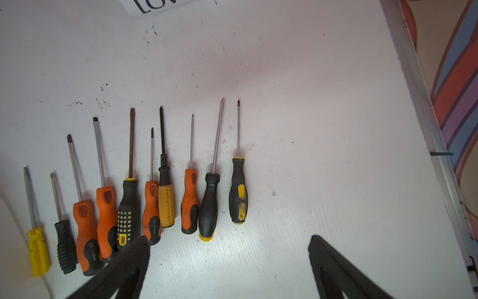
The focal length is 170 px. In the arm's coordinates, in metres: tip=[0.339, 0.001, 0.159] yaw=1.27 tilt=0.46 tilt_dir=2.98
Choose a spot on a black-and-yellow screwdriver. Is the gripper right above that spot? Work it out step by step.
Black-and-yellow screwdriver: at (238, 191)
Where the gripper would land: (240, 190)
Gap right in the image ≈ -0.004 m
Gap up in the image ≈ -0.002 m
Image right, in the arm's axes = (cos(yaw), sin(yaw)) = (cos(1.27), sin(1.27)) = (0.296, 0.955)
Image up, in the arm's axes = (-sin(yaw), cos(yaw)) = (-0.955, 0.296)
Move = gap right × image right + gap up × image up = -0.004 × (0.296, 0.955) + (-0.002) × (-0.955, 0.296) = (0.001, -0.004) m
Target = tip + move = (0.339, 0.001) + (0.001, -0.004) = (0.340, -0.003) m
Length of the move = √(0.001² + (-0.004)²) = 0.004 m
Lined up (within 0.02 m)? 0.004 < 0.02, so yes
